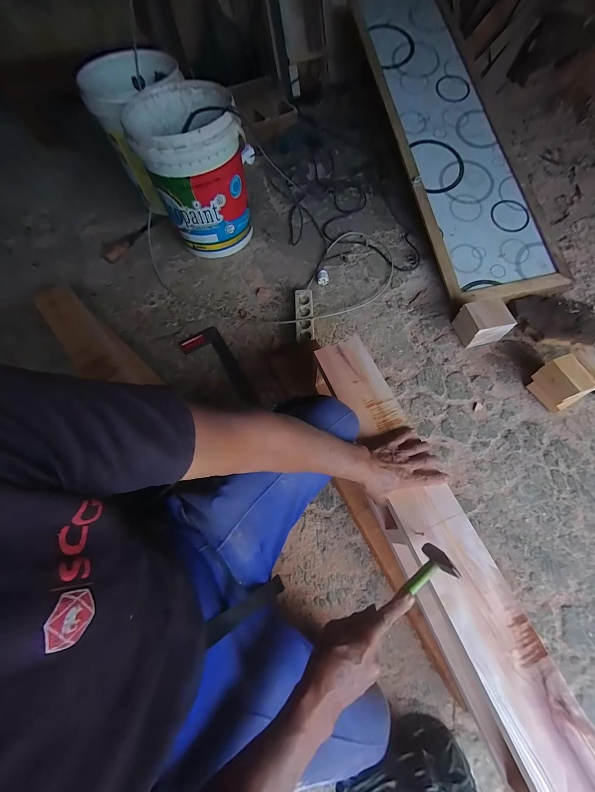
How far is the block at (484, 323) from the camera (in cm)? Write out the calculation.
Edges: (456, 335), (508, 309)
Physical size ~ 17.2 cm
Apparent size = sqrt((508 - 456)**2 + (335 - 309)**2) = 58 px
Focal length ~ 290 px
Distance = focal length * physical size / apparent size = 290 * 17.2 / 58 = 86.0 cm
